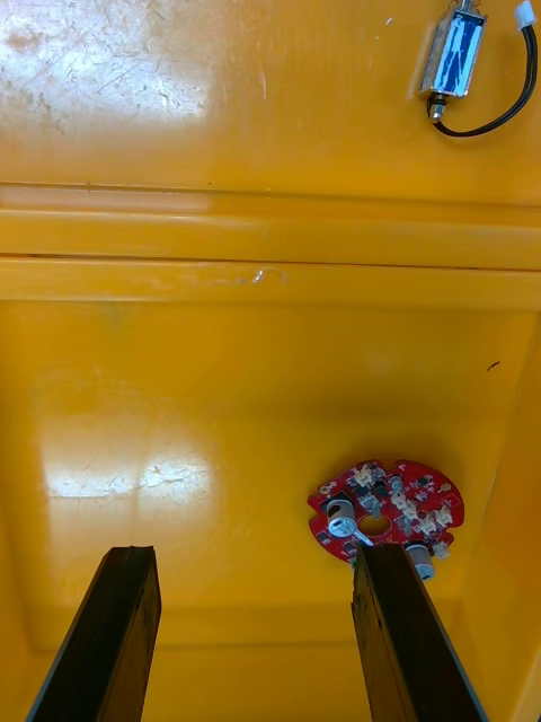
In terms of depth, which comes first from the camera: the spot at pixel (138, 394) or the spot at pixel (239, 648)? the spot at pixel (138, 394)
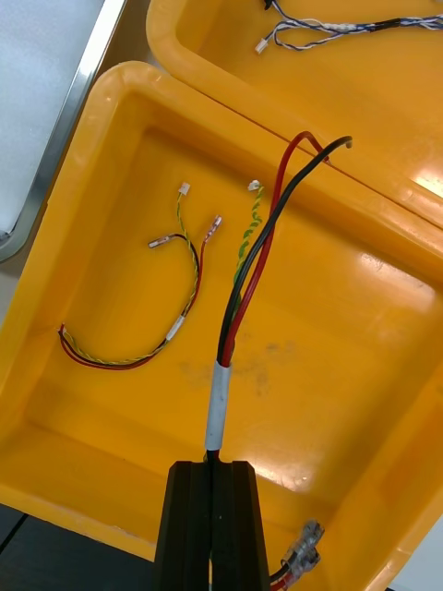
In terms of depth, which comes first from the camera: the spot at pixel (78, 339) or the spot at pixel (419, 203)? the spot at pixel (419, 203)
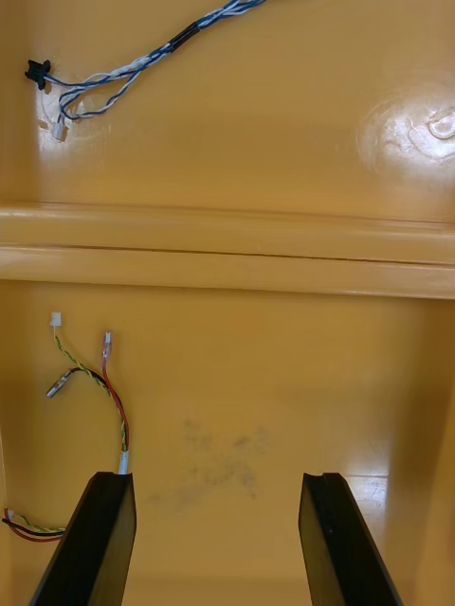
In terms of depth, which comes first from the camera: the spot at pixel (74, 133) or the spot at pixel (39, 384)? the spot at pixel (74, 133)
